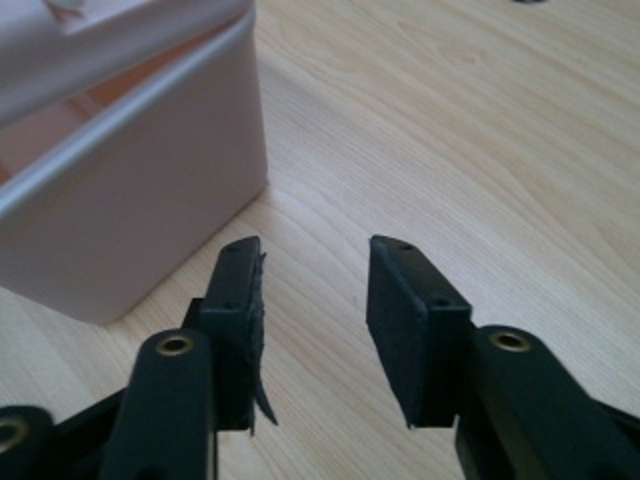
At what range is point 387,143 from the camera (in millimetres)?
299

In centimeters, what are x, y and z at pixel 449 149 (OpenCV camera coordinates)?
(8.5, -6.1, 29.8)

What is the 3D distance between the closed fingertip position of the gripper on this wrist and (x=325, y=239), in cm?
15.7

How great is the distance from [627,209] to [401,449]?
20.1cm

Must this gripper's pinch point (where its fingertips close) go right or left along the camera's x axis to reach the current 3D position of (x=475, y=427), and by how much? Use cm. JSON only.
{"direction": "right", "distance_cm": 2.6}

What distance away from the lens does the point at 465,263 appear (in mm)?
266

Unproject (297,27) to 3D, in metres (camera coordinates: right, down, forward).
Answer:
(-0.019, -0.168, 0.342)

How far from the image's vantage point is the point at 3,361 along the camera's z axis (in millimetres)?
233

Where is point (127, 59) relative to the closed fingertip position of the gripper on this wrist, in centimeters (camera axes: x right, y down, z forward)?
(-6.1, -6.6, 2.4)

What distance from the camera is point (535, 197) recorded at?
11.22 inches

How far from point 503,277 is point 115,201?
214 millimetres

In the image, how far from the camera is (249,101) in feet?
0.66

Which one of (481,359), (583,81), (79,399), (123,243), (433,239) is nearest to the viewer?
(481,359)

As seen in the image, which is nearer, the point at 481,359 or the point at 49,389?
the point at 481,359

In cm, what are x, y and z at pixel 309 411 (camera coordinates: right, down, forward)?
(-0.6, 9.0, 23.0)

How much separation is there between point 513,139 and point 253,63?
19.6cm

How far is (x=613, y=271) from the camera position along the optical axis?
0.27 m

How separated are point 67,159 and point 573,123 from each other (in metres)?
0.31

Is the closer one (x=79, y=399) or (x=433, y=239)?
(x=79, y=399)

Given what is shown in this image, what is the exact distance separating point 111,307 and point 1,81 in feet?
0.47

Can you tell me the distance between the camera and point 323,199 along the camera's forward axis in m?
0.28

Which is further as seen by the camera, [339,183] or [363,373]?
[339,183]

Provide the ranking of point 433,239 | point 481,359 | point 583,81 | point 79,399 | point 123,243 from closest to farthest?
point 481,359, point 123,243, point 79,399, point 433,239, point 583,81

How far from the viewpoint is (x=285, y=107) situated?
0.31m

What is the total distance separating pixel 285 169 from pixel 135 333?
139 mm

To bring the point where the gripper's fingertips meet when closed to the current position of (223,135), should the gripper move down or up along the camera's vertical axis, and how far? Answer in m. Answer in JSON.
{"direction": "up", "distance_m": 0.056}

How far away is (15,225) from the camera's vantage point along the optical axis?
0.14m
